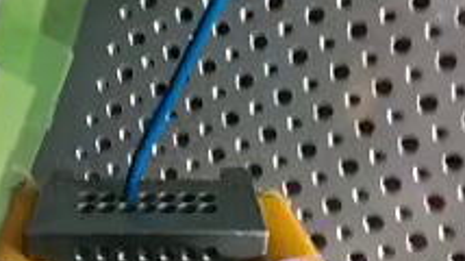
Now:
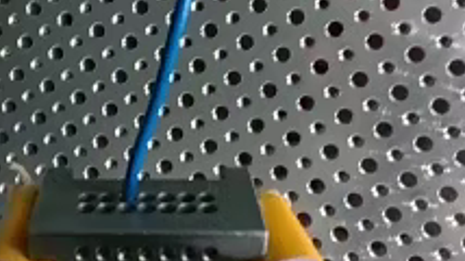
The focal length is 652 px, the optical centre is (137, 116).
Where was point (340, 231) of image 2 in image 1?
out of view
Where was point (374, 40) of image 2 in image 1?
out of view
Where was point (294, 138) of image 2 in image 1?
out of view
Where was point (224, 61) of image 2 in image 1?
[416, 81]
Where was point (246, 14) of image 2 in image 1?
[449, 25]
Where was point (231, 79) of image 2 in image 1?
[421, 102]
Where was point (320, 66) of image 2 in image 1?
out of view
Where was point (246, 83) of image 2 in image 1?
[443, 108]
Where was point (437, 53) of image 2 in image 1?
out of view
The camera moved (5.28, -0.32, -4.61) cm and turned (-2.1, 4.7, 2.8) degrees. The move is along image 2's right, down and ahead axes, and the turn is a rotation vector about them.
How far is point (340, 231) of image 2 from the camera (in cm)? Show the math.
Match in image 1: out of view, so can't triangulate
Estimated depth ≈ 35.4 cm
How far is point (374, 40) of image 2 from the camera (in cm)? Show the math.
Match in image 1: out of view, so can't triangulate
Estimated depth ≈ 33.0 cm
